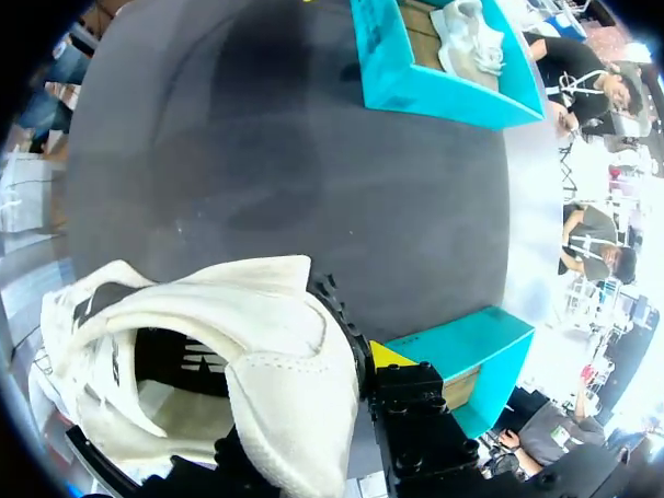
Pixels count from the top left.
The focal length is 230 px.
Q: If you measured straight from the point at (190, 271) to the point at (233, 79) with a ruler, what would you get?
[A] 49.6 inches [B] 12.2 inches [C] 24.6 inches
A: [B] 12.2 inches
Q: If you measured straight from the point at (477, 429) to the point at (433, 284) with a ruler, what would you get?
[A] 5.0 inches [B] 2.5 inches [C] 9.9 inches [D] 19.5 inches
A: [D] 19.5 inches
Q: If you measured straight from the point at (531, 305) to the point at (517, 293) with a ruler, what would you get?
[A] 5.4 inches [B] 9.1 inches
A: [A] 5.4 inches
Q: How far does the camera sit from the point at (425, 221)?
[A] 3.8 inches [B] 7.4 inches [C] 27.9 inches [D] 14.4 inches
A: [D] 14.4 inches
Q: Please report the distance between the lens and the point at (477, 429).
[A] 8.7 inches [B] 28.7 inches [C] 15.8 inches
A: [C] 15.8 inches
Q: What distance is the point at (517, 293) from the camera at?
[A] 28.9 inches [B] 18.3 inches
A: [B] 18.3 inches
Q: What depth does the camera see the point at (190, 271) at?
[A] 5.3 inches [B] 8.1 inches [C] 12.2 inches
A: [C] 12.2 inches
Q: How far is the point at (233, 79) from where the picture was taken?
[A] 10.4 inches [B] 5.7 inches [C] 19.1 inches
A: [A] 10.4 inches
